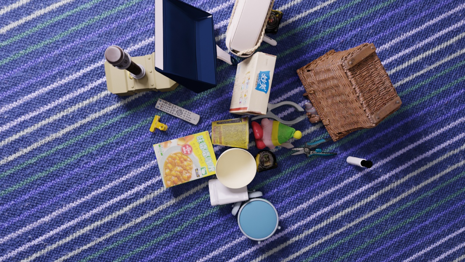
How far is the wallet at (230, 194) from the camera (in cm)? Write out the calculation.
Opposite edges: (209, 193), (248, 193)
True span across the view ≈ 11.6 cm
Span in pixels = 248 - 209 = 39 px
Focal length ≈ 330 px
Depth = focal length × true span / span in pixels = 330 × 11.6 / 39 = 98.2 cm
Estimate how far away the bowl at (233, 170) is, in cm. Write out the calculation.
Opposite edges: (215, 168), (256, 168)
True span across the view ≈ 12.2 cm
Span in pixels = 256 - 215 = 41 px
Depth = focal length × true span / span in pixels = 330 × 12.2 / 41 = 98.2 cm
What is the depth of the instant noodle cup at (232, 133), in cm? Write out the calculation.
Opposite edges: (211, 133), (249, 133)
True span across the view ≈ 11.2 cm
Span in pixels = 249 - 211 = 38 px
Depth = focal length × true span / span in pixels = 330 × 11.2 / 38 = 97.3 cm
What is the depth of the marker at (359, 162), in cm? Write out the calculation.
Opposite edges: (346, 159), (372, 165)
True span across the view ≈ 8.1 cm
Span in pixels = √((372 - 346)² + (165 - 159)²) = 27 px
Depth = focal length × true span / span in pixels = 330 × 8.1 / 27 = 99.0 cm
